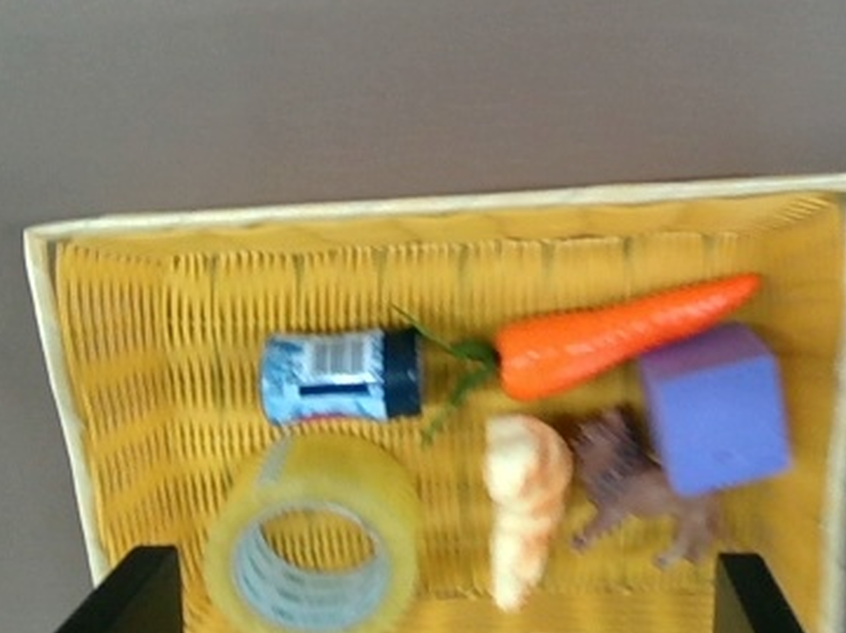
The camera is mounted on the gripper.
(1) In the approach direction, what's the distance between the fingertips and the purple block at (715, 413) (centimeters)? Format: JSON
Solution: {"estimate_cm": 26.8}
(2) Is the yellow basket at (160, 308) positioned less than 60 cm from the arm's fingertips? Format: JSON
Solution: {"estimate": true}
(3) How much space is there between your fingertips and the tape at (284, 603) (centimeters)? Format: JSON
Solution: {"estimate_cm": 37.6}
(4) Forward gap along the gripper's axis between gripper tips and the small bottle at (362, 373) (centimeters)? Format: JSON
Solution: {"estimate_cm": 28.0}
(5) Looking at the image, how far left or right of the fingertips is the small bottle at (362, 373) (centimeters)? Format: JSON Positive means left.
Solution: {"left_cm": 6.2}
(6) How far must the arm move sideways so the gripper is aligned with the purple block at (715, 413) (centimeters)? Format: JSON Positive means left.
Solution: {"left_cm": -10.9}
